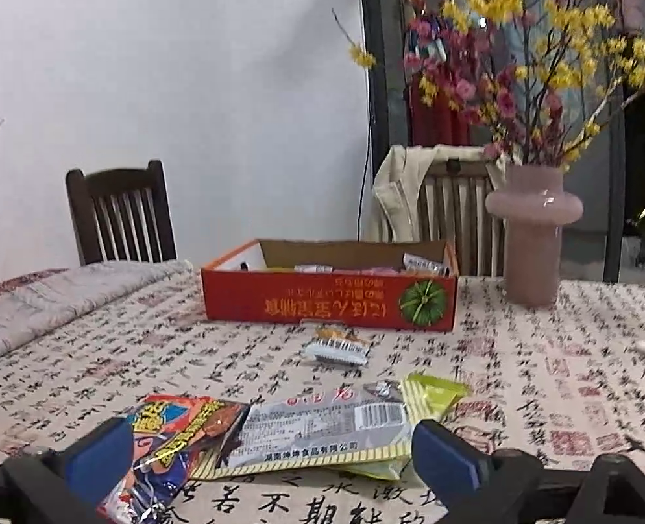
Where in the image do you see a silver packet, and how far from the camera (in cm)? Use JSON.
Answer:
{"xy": [311, 430], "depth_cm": 31.7}

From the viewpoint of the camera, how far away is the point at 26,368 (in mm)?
474

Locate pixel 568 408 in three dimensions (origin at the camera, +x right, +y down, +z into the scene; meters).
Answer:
(0.220, 0.122, 0.373)

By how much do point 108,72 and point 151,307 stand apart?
0.885 m

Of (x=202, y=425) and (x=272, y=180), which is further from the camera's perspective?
(x=272, y=180)

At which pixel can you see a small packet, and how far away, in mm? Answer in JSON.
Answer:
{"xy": [335, 348], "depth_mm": 479}

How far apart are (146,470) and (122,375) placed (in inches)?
8.53

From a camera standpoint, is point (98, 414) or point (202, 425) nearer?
point (202, 425)

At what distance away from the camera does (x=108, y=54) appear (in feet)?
3.950

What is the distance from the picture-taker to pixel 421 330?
568mm

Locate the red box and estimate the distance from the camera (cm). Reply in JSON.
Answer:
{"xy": [324, 300], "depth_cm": 58.6}

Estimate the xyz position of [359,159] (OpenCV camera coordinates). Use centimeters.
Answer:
(16.2, -44.5, 205.8)

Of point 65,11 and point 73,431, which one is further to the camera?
point 65,11

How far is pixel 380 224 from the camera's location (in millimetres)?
1455

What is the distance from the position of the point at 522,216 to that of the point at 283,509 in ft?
1.671

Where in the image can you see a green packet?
(428, 401)

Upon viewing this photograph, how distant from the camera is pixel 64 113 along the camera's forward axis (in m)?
1.058

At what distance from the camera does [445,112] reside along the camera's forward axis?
1.524m

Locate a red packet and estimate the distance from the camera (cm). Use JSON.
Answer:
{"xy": [169, 459], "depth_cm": 28.2}

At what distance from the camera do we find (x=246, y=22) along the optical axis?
1.974 metres

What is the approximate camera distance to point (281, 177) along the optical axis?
2.092 metres

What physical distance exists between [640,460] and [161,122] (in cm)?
156.2
